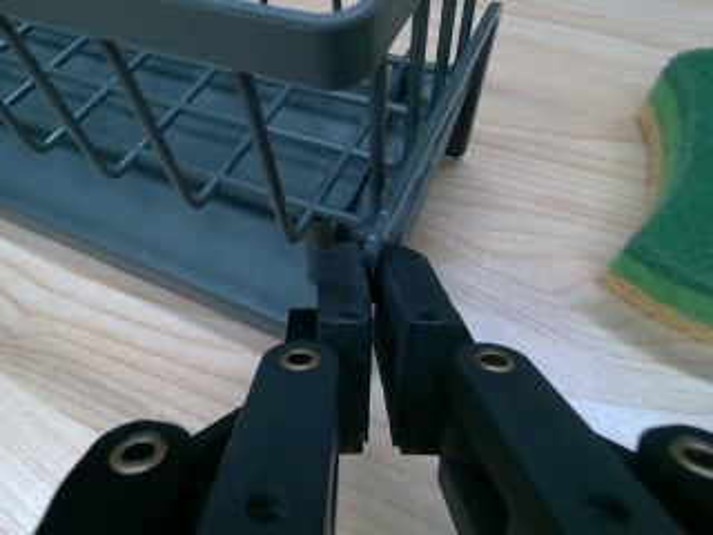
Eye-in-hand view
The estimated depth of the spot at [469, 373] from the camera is 70 millimetres.
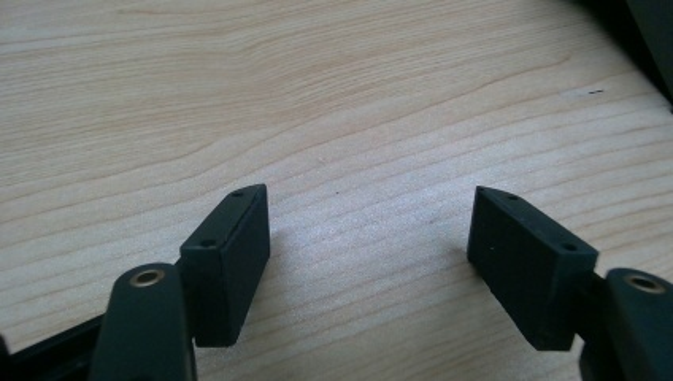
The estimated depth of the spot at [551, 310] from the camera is 67 millimetres.
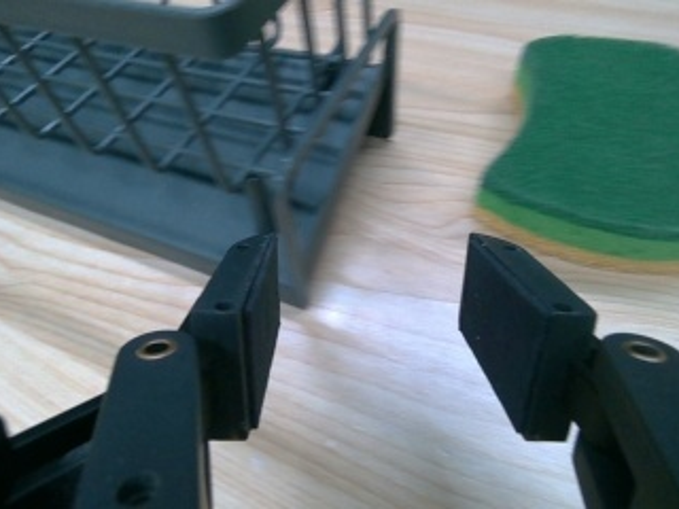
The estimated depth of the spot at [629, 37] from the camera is 238 millimetres.
